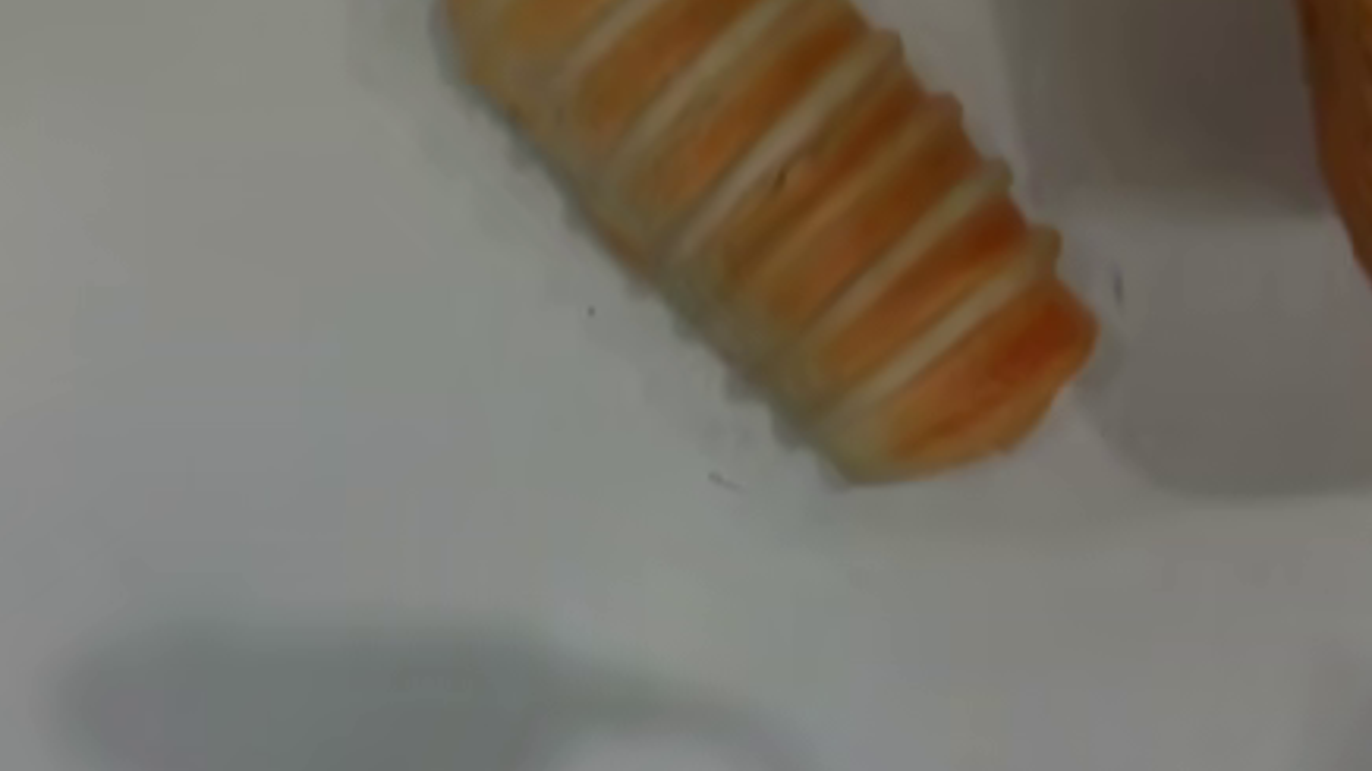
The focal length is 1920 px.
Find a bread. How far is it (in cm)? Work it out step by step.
Position in the image: (781, 184)
Edge pixels: (629, 268), (887, 32)
Apparent size = √((887 − 629)² + (268 − 32)²) = 350 px
Physical size ≈ 6.5 cm
Distance = focal length × physical size / apparent size = 1920 × 6.5 / 350 = 35.7 cm
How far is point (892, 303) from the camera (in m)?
0.35
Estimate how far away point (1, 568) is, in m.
0.38
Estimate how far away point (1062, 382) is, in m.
0.36
